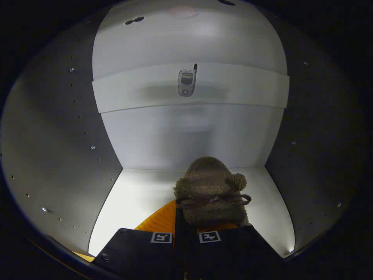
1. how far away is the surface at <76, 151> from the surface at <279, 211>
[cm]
34.5 centimeters
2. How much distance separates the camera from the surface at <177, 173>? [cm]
25.2 centimeters
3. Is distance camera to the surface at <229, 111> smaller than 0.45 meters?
yes
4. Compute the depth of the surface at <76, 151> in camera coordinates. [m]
0.138 meters
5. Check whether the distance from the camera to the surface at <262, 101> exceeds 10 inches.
no
